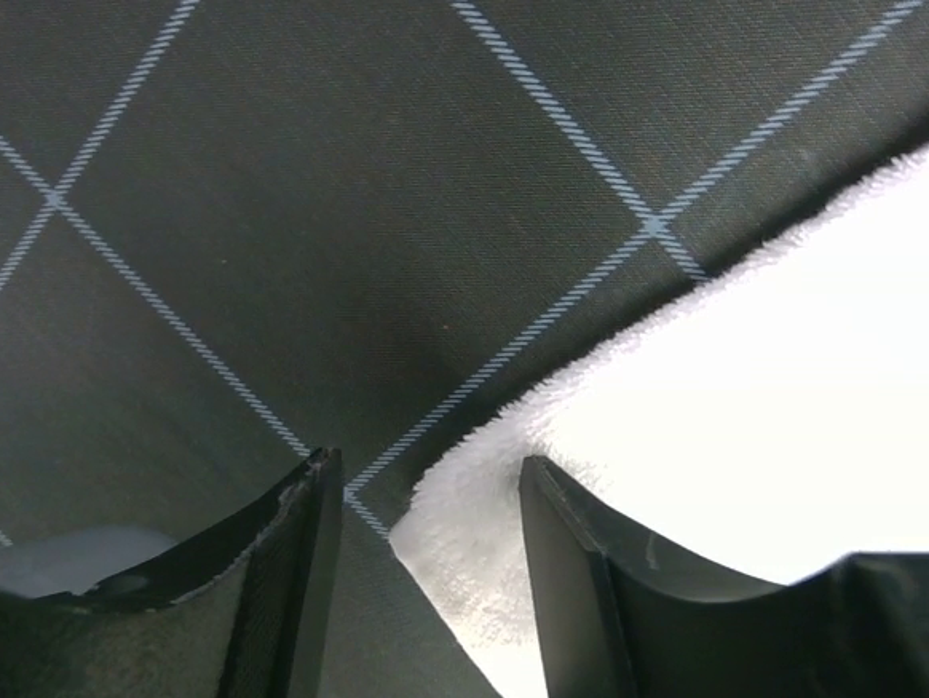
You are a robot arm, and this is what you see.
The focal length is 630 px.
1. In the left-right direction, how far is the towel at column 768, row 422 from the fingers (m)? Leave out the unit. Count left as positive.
-0.077
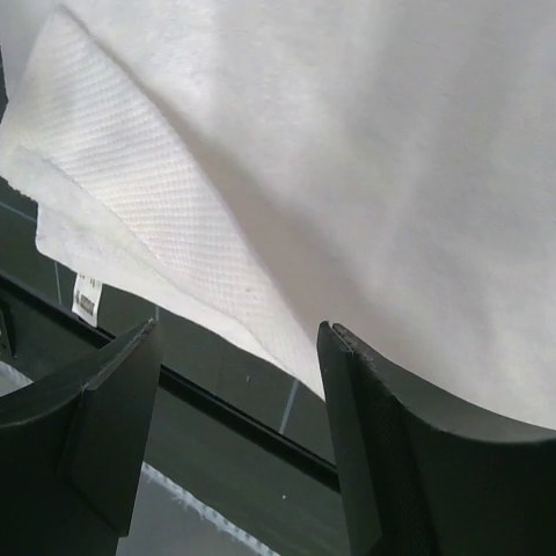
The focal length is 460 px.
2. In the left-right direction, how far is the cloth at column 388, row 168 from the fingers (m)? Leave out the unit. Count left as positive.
-0.058
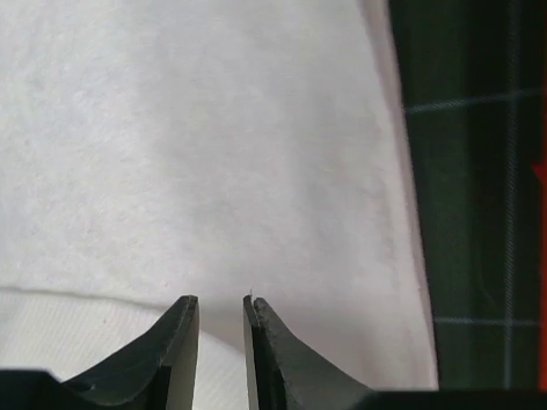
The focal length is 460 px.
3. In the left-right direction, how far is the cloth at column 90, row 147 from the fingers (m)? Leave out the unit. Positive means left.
0.080
